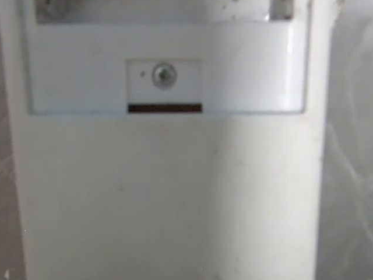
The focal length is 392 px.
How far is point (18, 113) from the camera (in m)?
0.07
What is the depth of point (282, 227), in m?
0.07
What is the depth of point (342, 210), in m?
0.09
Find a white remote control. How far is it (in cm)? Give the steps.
Position in the image: (174, 215)
Edges: (16, 186), (321, 176)
Size in the image = √((321 - 16)² + (186 - 176)²) = 305 px
True size ≈ 5.9 cm
Depth = focal length × true size / size in the image = 392 × 5.9 / 305 = 7.6 cm
